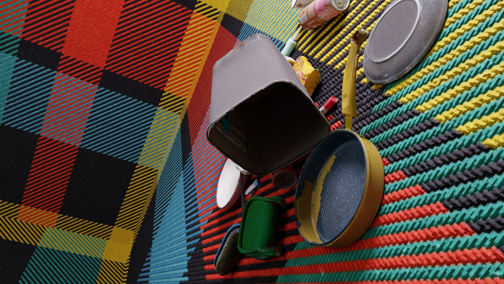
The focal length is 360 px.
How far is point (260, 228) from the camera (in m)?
0.743
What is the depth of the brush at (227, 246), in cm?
92.9
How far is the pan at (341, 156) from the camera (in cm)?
59.5
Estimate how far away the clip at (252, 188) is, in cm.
96.3
